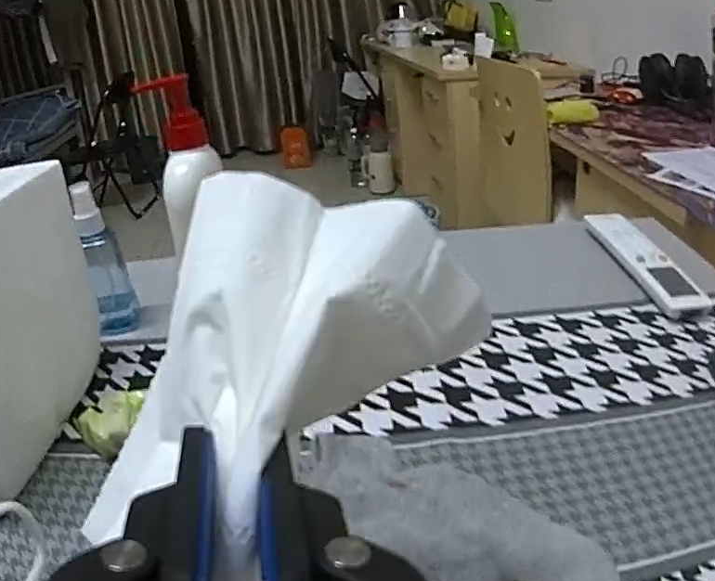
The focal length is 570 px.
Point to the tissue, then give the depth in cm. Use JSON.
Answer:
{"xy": [305, 296], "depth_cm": 11.8}

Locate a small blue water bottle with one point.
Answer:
(106,278)

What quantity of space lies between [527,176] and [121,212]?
2495 millimetres

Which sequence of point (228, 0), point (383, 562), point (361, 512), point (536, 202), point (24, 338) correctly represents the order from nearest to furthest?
point (383, 562) → point (361, 512) → point (24, 338) → point (536, 202) → point (228, 0)

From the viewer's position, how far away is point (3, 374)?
0.273 m

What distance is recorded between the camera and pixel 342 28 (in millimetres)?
3541

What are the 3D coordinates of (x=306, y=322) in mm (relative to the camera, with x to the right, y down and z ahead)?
(-10, 6, 114)

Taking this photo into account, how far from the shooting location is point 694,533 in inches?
9.60

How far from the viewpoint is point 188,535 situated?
81 millimetres

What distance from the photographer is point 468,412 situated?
345mm

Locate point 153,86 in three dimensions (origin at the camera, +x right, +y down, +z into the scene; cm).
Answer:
(-13.2, -13.9, 34.8)

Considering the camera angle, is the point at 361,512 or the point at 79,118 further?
the point at 79,118

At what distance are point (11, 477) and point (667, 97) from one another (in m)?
1.377

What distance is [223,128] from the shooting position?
12.228 feet

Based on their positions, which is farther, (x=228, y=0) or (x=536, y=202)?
(x=228, y=0)

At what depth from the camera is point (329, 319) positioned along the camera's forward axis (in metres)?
0.115

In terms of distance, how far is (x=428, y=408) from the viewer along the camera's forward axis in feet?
1.151

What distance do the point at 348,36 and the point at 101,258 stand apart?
3.561 m

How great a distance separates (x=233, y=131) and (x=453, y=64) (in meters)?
2.335
